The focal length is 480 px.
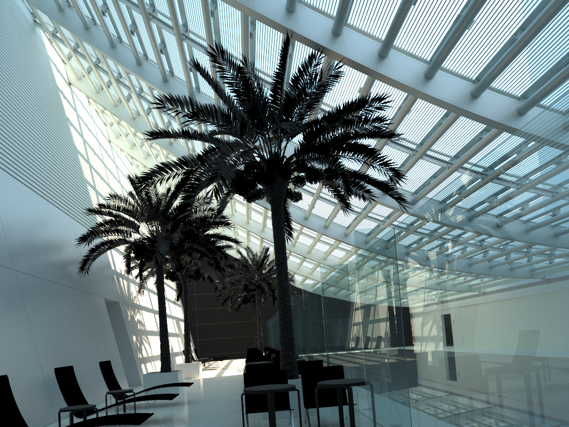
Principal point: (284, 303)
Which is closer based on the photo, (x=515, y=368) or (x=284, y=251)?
(x=515, y=368)

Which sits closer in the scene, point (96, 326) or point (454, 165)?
point (454, 165)

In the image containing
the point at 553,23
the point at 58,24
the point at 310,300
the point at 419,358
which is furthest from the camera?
the point at 553,23

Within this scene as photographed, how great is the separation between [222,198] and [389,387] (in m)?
6.78

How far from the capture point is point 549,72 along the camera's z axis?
8496 mm

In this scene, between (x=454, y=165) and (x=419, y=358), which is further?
(x=454, y=165)

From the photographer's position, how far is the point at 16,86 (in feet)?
45.1

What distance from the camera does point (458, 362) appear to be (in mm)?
4357

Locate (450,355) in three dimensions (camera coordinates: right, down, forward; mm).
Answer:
(1550, 484, 4527)

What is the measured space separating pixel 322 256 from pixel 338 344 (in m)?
19.0

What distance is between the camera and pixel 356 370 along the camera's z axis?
8.58 metres

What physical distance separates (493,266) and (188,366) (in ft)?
57.4

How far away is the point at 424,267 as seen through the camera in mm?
5022

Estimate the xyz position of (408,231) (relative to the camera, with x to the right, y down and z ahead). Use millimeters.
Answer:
(1392, -812, 5455)

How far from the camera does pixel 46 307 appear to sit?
36.9ft

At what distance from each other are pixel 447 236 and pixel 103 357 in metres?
12.3

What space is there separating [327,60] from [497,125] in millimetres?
3616

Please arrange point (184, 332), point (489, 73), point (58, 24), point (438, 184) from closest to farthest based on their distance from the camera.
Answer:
1. point (489, 73)
2. point (438, 184)
3. point (58, 24)
4. point (184, 332)

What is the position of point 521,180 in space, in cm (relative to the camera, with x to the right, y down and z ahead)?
(157, -82, 321)

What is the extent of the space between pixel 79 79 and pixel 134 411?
16.9 meters

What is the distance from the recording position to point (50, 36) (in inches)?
706

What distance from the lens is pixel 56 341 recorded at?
11.3m

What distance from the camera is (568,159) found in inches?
108
